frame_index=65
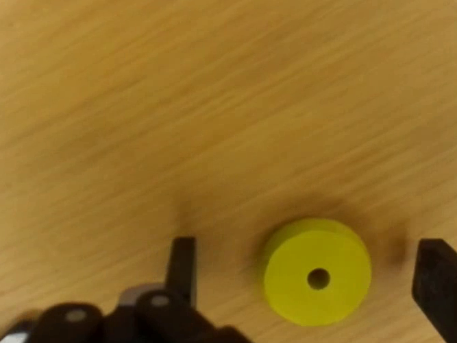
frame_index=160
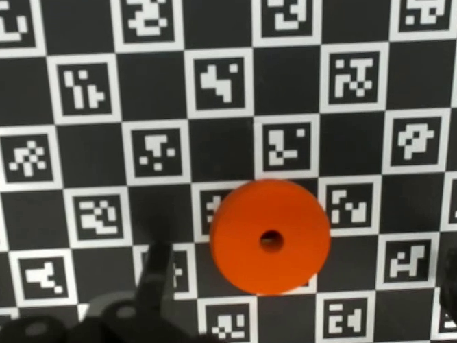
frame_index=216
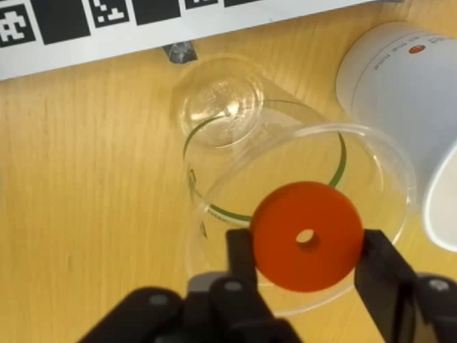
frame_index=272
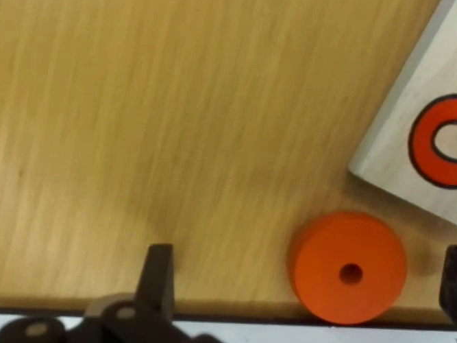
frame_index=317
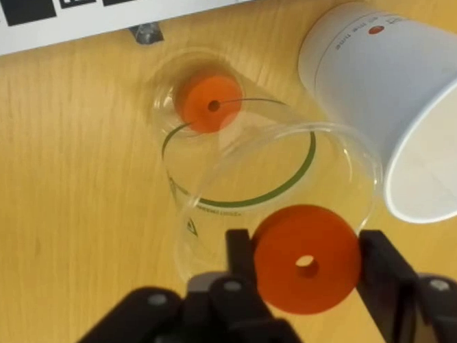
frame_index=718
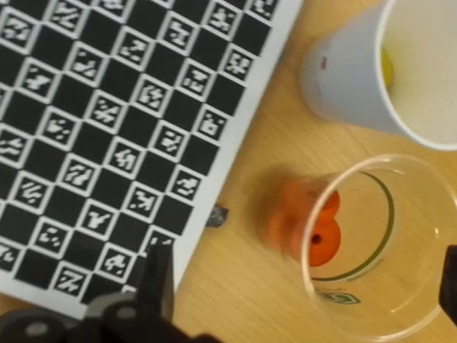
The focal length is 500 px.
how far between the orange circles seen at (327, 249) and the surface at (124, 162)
136 mm
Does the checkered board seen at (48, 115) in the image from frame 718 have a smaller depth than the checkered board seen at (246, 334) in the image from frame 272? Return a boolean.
false
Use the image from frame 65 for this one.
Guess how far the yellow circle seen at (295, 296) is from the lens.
158 mm
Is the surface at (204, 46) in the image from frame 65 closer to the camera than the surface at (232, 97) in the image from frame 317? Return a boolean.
true
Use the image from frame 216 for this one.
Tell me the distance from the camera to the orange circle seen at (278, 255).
159 mm
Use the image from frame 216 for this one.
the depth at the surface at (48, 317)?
319 mm
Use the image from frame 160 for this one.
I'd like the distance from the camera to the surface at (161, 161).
153 mm
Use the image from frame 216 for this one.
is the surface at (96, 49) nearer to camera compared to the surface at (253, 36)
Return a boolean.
true
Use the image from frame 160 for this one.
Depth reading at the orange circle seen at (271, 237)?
157 mm
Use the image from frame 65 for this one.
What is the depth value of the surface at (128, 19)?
143 mm
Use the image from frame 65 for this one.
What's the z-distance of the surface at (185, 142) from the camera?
154 mm
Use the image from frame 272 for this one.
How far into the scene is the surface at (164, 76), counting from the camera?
150 mm
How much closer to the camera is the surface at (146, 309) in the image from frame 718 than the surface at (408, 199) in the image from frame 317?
131 mm
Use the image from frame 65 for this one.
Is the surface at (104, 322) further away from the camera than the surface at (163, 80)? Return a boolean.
false
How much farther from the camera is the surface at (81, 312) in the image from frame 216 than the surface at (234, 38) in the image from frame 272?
178 mm
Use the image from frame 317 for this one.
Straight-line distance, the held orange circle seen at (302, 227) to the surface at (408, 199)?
108 mm
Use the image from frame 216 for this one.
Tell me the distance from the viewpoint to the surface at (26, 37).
206 mm
